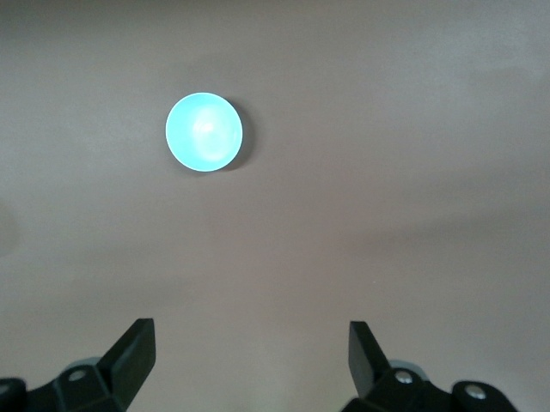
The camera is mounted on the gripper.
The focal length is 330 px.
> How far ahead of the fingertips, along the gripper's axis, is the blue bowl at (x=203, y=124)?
407 millimeters
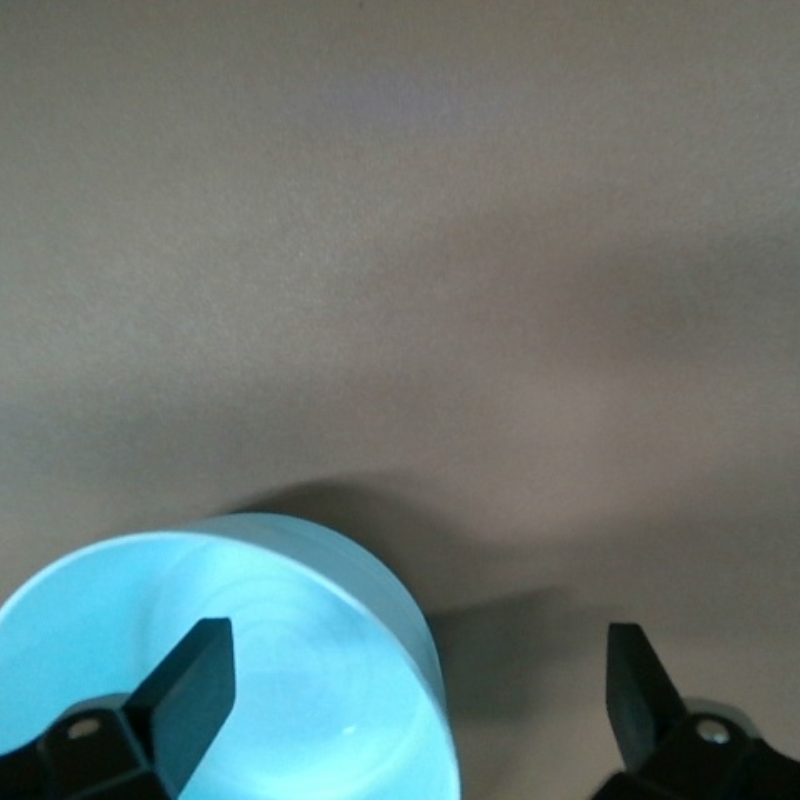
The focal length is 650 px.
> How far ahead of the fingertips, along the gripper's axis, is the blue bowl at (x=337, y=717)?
20 millimeters
